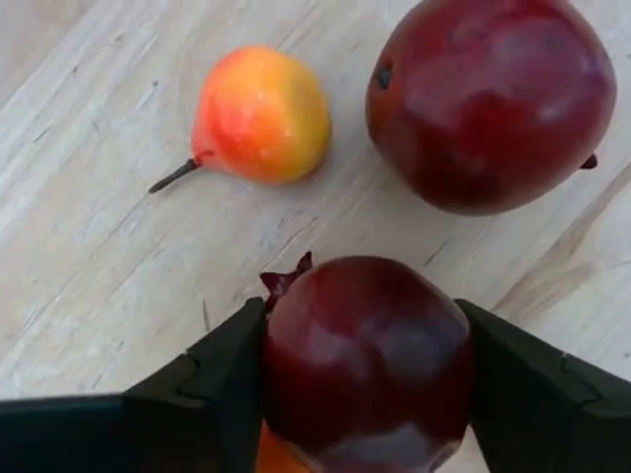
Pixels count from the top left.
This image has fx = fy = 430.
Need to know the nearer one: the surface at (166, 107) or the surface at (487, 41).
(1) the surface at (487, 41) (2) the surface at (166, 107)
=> (1)
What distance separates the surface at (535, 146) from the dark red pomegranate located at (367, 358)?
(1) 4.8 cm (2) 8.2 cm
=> (1)
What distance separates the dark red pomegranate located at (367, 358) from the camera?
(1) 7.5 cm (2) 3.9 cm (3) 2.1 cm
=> (1)
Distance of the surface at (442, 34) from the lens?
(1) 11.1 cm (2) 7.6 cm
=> (2)
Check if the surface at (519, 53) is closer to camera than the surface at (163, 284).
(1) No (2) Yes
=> (2)
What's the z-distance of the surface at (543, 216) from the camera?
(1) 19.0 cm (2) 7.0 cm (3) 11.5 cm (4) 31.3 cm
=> (3)
